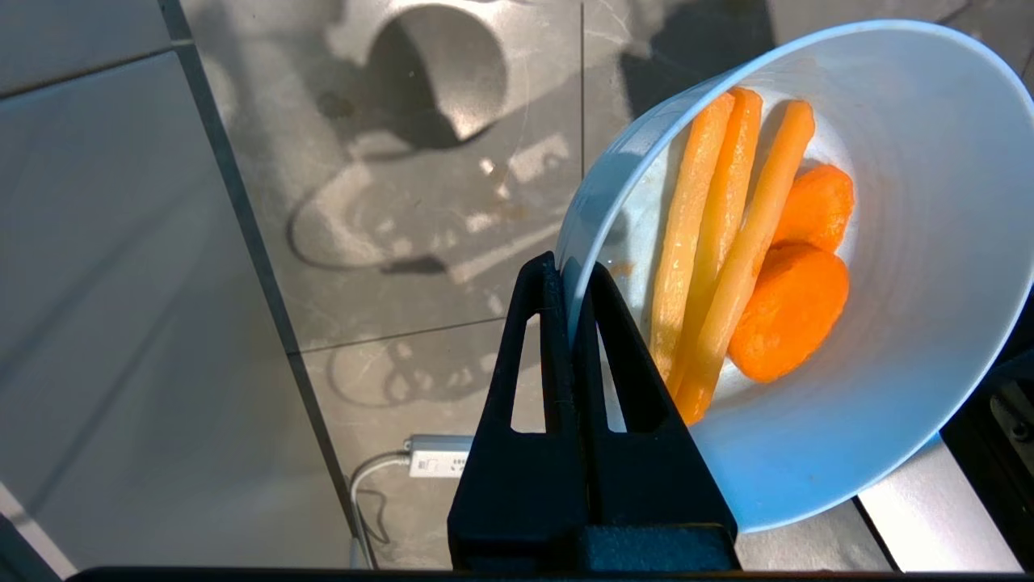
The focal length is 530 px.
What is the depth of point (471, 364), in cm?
73.3
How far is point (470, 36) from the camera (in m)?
0.524
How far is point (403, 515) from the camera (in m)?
0.864
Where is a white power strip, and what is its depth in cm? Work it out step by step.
Position in the image: (439, 451)
Endpoints: (439, 434), (439, 477)
Size in the image = 477 - 434 = 43 px
True size ≈ 6.4 cm
Depth = focal length * true size / size in the image = 530 * 6.4 / 43 = 78.9 cm
